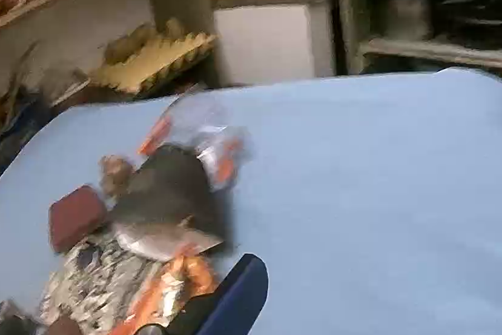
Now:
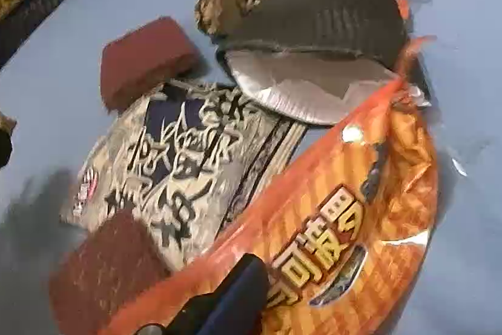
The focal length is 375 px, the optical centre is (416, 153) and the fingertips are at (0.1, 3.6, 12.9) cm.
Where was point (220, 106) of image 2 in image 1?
[114, 253]
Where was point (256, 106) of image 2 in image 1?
[133, 252]
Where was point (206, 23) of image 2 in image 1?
[109, 193]
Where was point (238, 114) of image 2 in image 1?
[125, 257]
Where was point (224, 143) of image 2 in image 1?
[116, 275]
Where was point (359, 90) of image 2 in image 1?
[186, 239]
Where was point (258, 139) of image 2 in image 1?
[134, 272]
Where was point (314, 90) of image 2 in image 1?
[160, 241]
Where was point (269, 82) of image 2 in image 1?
[136, 238]
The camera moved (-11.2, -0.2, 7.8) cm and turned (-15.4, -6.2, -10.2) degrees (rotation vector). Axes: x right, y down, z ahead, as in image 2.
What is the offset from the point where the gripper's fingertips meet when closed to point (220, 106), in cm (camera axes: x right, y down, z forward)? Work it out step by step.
Same point in image 1: (114, 253)
Lens distortion: too large to triangulate
Estimated depth ~ 14.7 cm
Right of the camera ~ -8.6 cm
Down from the camera ~ -2.1 cm
Offset = (right, down, depth) - fingertips = (-8.6, -2.1, 14.7) - (0.1, 3.6, 12.9) = (-8.7, -5.7, 1.8) cm
If I closed now, would that point be between the fingertips? no
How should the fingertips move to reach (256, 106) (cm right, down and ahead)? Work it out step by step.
Same point in image 1: (133, 252)
Lens distortion: too large to triangulate
Estimated depth ~ 15.2 cm
Right of the camera ~ -7.0 cm
Down from the camera ~ -2.0 cm
Offset = (right, down, depth) - fingertips = (-7.0, -2.0, 15.2) - (0.1, 3.6, 12.9) = (-7.1, -5.6, 2.3) cm
If I closed now, would that point be between the fingertips? no
